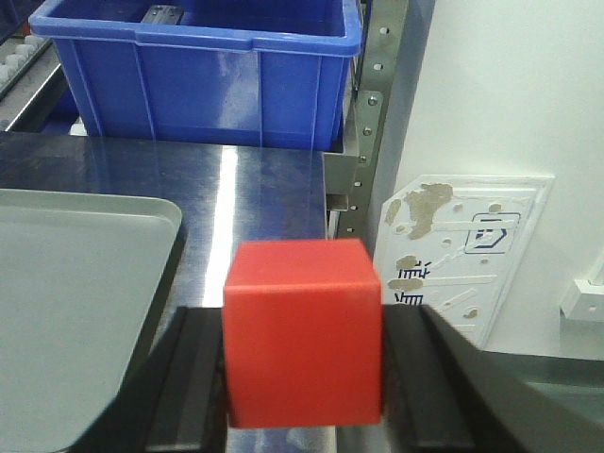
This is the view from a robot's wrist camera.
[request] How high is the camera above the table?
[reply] 28.0 centimetres
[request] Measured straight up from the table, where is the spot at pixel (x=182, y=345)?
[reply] 19.8 centimetres
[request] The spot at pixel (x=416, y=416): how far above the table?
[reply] 20.5 centimetres
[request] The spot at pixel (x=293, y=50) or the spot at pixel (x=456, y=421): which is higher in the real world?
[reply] The spot at pixel (x=456, y=421)
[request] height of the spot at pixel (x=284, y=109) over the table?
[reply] 4.8 centimetres
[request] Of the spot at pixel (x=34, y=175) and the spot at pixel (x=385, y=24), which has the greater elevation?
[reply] The spot at pixel (x=385, y=24)
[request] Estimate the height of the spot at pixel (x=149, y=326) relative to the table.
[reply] 0.0 centimetres
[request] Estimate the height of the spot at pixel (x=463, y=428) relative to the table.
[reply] 20.6 centimetres
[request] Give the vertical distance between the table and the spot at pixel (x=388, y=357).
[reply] 19.7 centimetres
